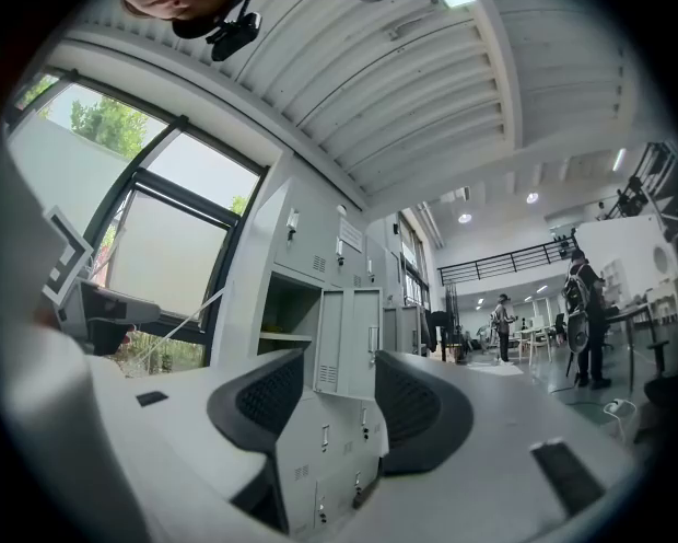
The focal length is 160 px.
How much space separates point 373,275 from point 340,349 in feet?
1.78

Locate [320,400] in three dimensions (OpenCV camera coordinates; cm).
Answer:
(-7.4, 52.8, 57.6)

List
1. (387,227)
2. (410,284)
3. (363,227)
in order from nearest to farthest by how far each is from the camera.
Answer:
(363,227) → (387,227) → (410,284)

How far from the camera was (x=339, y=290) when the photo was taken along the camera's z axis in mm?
684

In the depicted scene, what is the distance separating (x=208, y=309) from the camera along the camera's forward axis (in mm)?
867

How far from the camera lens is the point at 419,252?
5.81 metres

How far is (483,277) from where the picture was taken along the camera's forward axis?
4.84m

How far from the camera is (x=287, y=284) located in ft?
2.44

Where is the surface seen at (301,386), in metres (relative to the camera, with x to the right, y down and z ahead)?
(-0.025, 0.075, 0.094)

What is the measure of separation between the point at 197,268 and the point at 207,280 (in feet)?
0.37

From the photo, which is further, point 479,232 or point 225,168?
point 479,232

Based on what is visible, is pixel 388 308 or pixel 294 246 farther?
pixel 388 308

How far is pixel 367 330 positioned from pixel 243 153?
1.80m

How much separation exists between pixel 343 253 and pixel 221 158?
1477 mm

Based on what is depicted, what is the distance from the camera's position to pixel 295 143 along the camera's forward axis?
1259 mm

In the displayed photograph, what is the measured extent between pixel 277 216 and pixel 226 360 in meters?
0.64

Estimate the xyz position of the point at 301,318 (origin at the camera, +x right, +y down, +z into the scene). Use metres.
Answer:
(-0.184, 0.228, 0.780)

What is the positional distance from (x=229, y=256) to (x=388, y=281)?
1232 mm

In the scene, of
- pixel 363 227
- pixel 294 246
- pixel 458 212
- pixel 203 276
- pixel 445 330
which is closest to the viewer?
pixel 294 246

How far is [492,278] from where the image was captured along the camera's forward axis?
4559 millimetres

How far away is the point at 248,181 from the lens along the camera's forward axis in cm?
133.8

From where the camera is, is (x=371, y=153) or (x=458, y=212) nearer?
(x=371, y=153)

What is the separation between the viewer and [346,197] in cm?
187.8
